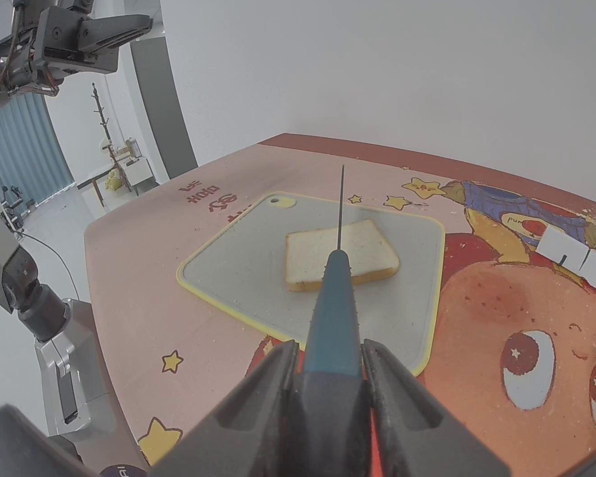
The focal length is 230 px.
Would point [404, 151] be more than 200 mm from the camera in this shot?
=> yes
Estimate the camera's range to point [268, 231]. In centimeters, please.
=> roughly 28.7 cm
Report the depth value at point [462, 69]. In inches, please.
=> roughly 11.4 in
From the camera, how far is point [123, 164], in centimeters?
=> roughly 237.2 cm
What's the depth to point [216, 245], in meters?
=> roughly 0.281 m
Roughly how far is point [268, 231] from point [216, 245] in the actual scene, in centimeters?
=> roughly 6.6 cm
